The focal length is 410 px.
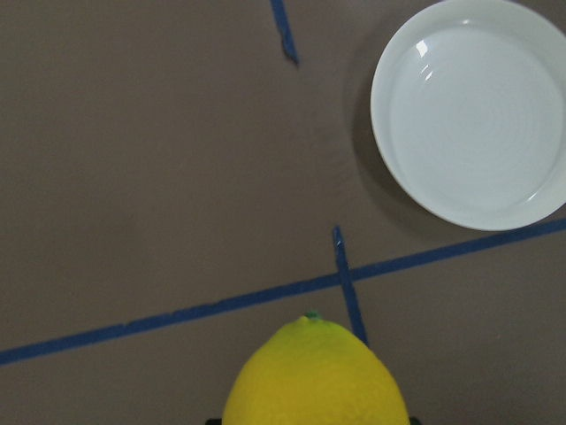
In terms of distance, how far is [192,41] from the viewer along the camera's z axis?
31.1cm

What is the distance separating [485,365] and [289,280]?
0.558ft

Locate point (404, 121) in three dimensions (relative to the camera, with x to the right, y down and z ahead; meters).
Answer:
(0.095, -0.072, 0.321)

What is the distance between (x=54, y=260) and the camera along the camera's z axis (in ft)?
0.97

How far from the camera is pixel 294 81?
1.042ft

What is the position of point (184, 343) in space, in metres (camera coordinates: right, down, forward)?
(-0.073, 0.095, 0.302)

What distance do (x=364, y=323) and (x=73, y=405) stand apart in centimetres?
22.0

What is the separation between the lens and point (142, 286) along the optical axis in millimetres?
300

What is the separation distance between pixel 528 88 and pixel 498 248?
13.2cm

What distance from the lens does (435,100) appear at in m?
0.33

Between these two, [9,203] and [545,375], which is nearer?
[9,203]

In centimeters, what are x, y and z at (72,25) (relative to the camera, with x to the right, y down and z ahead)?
(-15.6, -14.0, 30.2)

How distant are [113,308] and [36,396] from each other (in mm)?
81

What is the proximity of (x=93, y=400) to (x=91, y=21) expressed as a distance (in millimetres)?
277

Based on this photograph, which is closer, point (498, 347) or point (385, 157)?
point (385, 157)

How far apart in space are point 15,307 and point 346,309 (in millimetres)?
240

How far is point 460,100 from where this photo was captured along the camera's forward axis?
1.075 feet

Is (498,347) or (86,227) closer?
(86,227)

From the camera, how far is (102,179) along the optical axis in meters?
0.30

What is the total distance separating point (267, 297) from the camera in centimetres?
30.9

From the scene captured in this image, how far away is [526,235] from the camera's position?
1.090 ft
